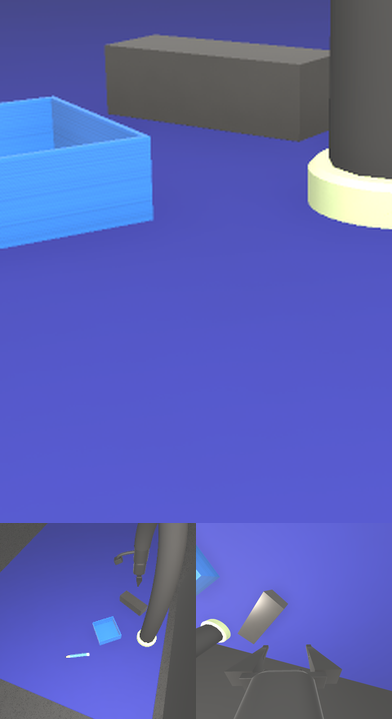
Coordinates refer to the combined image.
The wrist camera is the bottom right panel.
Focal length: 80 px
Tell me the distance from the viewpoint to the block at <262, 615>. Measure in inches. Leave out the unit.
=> 6.9
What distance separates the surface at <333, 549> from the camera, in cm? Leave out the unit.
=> 14.5
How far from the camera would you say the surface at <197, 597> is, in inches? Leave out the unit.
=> 9.0
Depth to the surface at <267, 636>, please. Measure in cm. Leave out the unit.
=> 26.3
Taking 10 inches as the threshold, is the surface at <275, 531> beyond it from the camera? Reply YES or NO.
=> NO
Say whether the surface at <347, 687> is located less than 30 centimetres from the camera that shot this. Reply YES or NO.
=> NO
